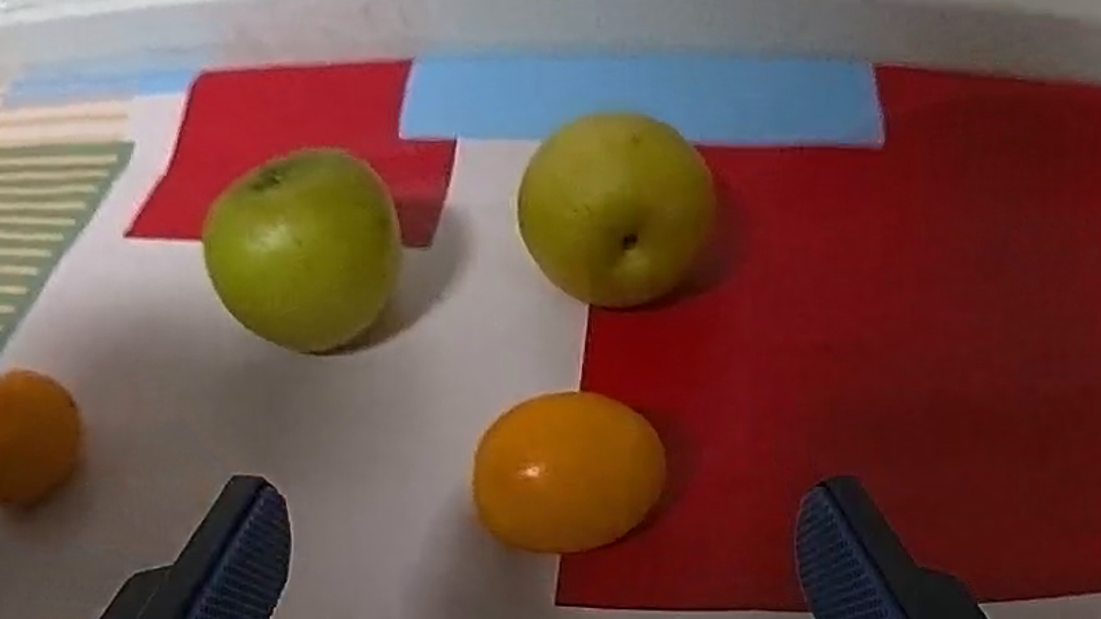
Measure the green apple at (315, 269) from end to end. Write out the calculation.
Actual span ≈ 4.8 cm
Endpoints: (264, 166), (351, 341)
Span in pixels = √((351 - 264)² + (341 - 166)²) = 195 px
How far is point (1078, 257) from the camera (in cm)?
21.3
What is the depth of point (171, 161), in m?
0.277
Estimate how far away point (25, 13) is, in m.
0.311
